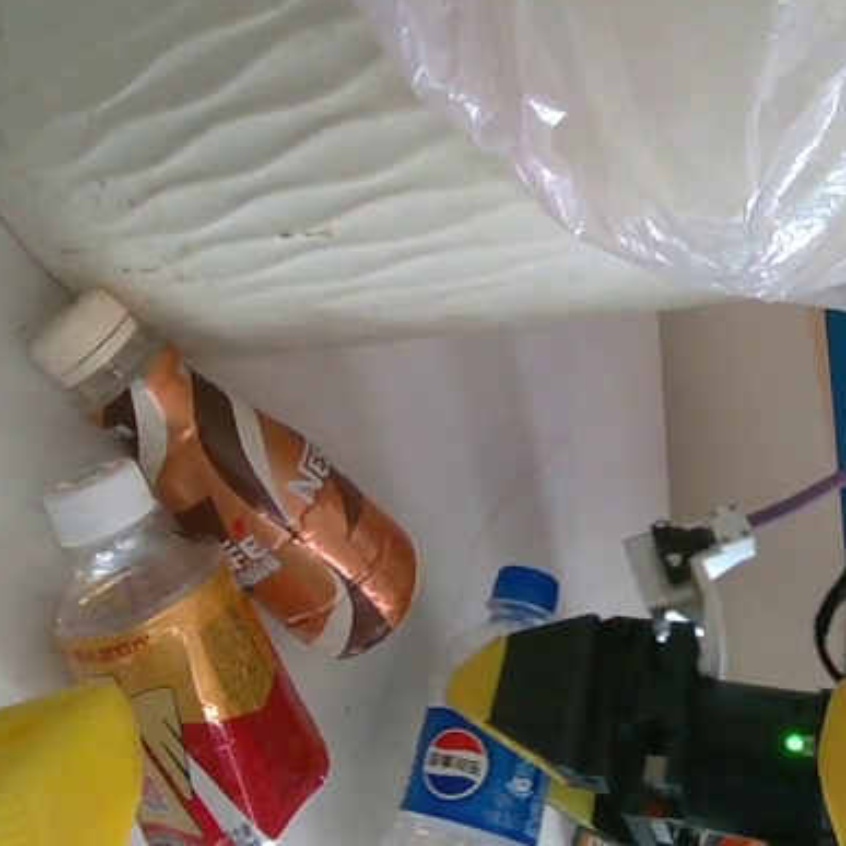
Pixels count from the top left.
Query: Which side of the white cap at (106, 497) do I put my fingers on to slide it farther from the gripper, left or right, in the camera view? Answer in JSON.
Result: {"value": "right"}
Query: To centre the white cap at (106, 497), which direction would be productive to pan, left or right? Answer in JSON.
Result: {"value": "left"}
